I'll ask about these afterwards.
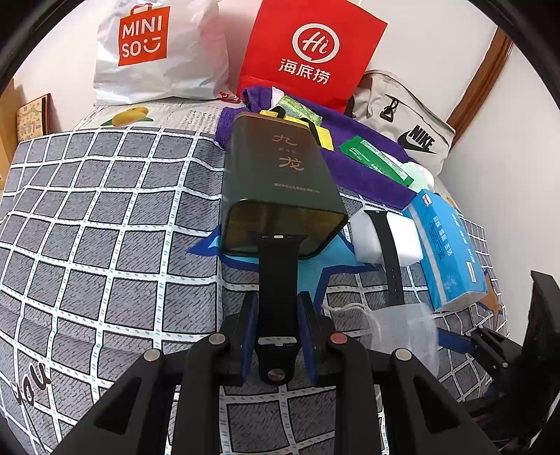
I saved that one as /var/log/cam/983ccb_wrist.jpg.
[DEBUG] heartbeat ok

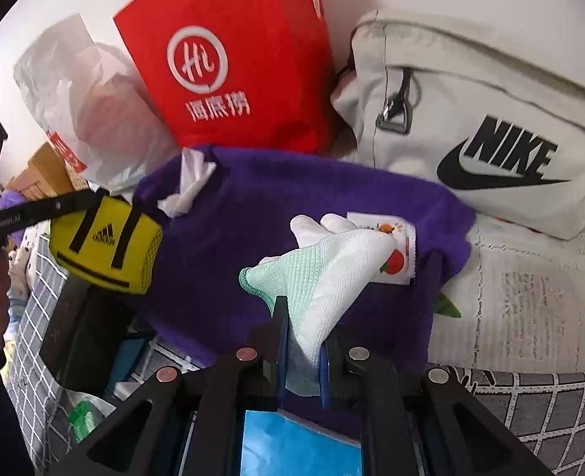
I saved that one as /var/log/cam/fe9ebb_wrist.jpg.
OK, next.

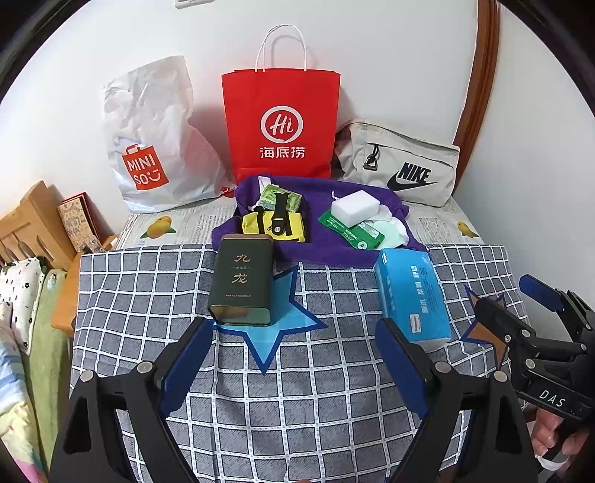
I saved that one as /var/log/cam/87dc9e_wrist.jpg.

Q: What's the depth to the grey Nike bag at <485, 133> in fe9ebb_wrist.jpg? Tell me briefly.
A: Its depth is about 15.6 cm.
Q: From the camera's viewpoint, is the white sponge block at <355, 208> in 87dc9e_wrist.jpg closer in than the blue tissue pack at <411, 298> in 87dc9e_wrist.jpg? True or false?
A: false
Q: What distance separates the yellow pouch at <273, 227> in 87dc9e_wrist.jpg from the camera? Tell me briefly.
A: Its depth is about 39.6 cm.
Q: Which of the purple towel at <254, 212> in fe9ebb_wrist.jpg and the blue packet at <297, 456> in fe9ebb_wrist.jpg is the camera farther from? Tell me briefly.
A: Probably the purple towel.
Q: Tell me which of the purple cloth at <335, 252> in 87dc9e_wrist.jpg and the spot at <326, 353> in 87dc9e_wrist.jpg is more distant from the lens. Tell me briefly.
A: Farther: the purple cloth at <335, 252> in 87dc9e_wrist.jpg
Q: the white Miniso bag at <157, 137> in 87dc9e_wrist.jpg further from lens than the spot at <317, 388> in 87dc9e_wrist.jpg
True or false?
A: true
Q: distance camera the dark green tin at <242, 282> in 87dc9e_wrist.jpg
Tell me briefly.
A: Approximately 28.1 cm.
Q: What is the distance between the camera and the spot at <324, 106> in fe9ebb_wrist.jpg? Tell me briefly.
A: Looks like 26.9 cm.
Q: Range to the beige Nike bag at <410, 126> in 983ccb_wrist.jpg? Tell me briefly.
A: Around 36.5 cm.
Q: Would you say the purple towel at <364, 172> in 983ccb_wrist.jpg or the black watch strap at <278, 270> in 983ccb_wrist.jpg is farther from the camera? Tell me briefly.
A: That would be the purple towel.
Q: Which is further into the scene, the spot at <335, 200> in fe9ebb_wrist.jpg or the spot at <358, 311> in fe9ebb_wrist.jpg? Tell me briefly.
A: The more distant is the spot at <335, 200> in fe9ebb_wrist.jpg.
